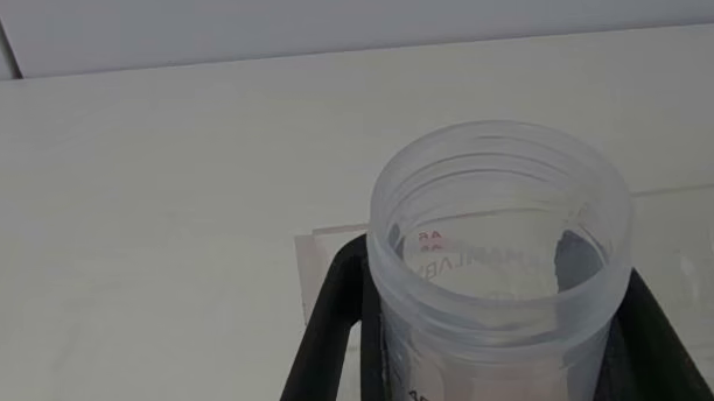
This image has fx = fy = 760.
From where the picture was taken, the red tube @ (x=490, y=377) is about 4 in away.
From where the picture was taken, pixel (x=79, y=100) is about 12 in away.
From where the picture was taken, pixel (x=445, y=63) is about 13 in away.
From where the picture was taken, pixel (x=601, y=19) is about 13 in away.
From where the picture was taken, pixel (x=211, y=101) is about 12 in away.
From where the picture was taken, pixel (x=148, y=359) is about 9 in away.
